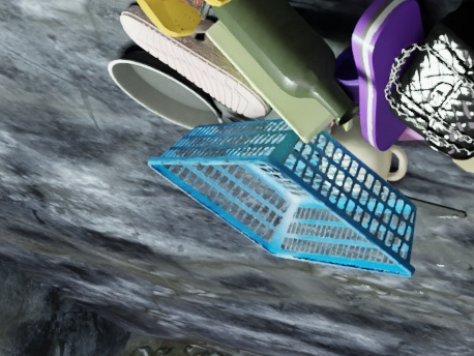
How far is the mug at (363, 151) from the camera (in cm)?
132.3
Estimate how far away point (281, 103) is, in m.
1.073
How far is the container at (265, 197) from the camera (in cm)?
126.0
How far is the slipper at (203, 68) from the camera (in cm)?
123.9
